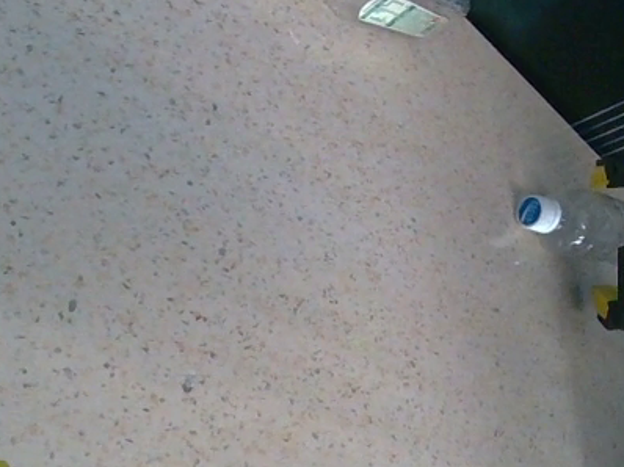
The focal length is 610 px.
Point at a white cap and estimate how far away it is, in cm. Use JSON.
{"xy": [540, 213], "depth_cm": 51.6}
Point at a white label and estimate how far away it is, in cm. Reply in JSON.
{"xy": [391, 10], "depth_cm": 42.9}
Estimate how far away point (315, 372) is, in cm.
34.0
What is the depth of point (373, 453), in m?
0.354
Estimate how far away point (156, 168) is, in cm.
30.4
